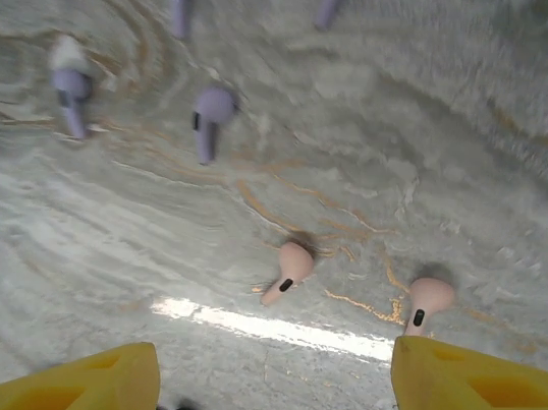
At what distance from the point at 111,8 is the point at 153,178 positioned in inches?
3.17

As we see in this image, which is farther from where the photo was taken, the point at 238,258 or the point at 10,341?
the point at 10,341

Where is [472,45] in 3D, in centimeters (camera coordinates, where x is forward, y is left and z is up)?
(14.7, -7.3, 5.9)

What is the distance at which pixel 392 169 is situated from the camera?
0.527 ft

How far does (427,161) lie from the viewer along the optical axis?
15.7 centimetres

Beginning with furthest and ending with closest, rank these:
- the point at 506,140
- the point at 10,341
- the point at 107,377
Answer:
the point at 10,341 → the point at 506,140 → the point at 107,377

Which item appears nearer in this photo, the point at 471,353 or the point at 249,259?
the point at 471,353

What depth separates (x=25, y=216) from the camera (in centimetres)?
21.1

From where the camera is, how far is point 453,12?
0.147 meters

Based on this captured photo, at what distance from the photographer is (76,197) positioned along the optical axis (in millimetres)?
201

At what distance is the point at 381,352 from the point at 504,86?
117 mm

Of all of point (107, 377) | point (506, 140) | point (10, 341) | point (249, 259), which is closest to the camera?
point (107, 377)

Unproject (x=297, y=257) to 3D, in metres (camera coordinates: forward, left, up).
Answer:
(0.168, -0.010, -0.022)

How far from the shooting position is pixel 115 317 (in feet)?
0.674

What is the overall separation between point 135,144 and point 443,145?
5.35 inches

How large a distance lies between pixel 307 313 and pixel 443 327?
0.057m

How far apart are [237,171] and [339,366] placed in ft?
0.324

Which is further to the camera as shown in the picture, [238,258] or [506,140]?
[238,258]

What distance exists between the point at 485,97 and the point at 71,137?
0.187m

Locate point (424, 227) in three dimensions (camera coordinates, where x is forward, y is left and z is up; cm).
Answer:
(16.0, -6.0, -0.9)

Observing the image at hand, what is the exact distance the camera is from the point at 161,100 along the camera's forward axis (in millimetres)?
182

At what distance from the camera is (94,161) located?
196 millimetres

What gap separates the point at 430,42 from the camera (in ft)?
0.494
